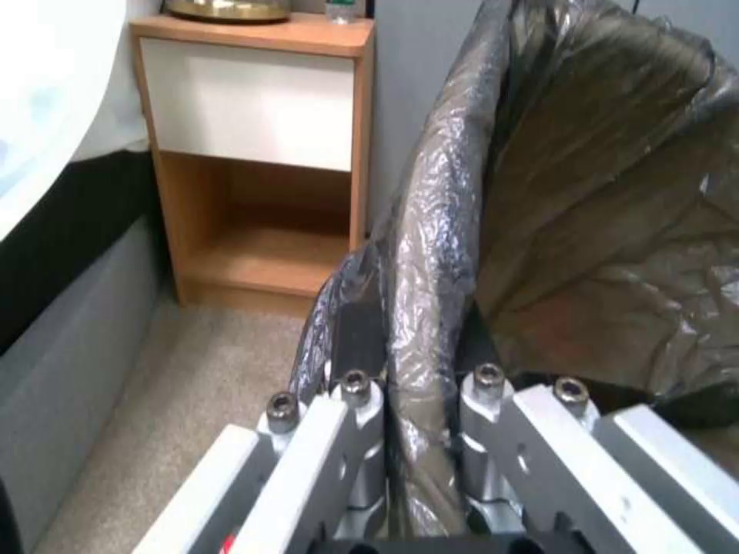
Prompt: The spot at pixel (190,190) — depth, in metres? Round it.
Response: 0.80

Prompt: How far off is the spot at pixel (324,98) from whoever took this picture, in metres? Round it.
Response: 0.61

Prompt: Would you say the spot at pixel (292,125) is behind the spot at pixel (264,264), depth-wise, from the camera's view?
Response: No.

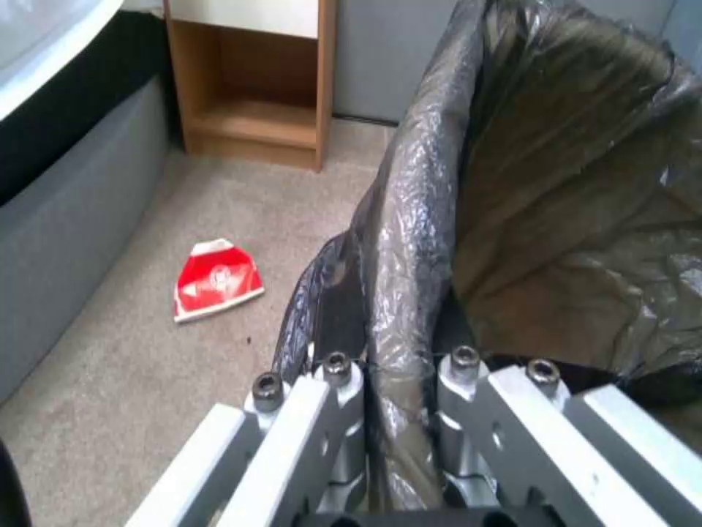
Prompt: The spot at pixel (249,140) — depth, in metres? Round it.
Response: 1.02

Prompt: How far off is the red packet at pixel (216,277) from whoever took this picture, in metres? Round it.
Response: 0.67

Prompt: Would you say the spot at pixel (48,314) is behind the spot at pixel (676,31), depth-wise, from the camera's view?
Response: No.

